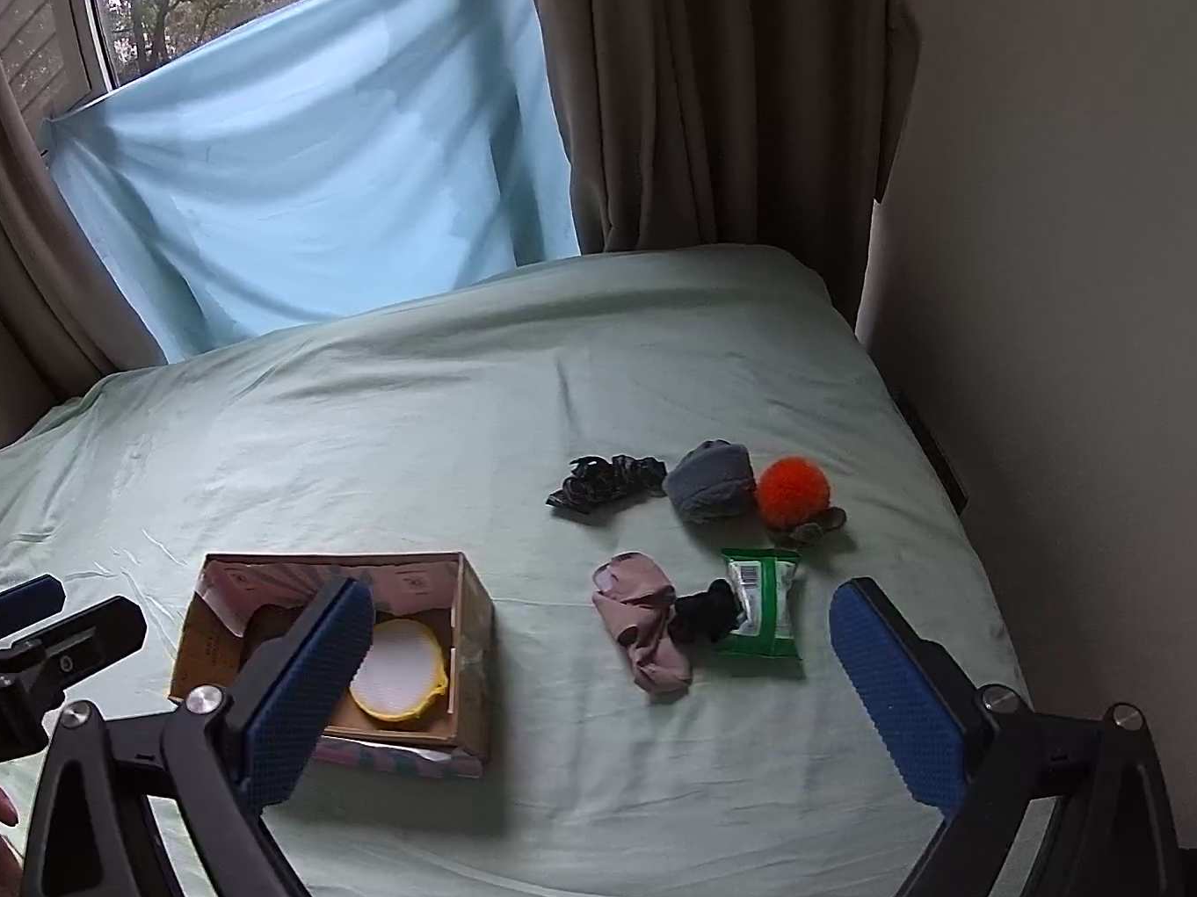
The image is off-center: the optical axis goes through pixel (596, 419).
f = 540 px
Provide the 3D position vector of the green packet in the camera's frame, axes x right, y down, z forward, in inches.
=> 5.6, 5.0, 17.3
